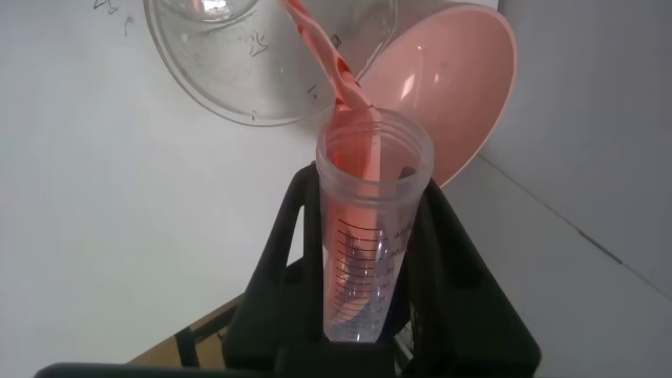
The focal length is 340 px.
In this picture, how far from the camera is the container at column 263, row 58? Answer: It's 8.5 in away.
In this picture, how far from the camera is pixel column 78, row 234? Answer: It's 9.1 in away.
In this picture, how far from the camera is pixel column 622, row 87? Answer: It's 9.3 in away.
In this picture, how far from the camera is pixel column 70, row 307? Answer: It's 10.6 in away.
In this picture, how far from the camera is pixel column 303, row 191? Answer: It's 4.4 in away.
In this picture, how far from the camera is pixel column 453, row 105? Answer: It's 11.0 in away.
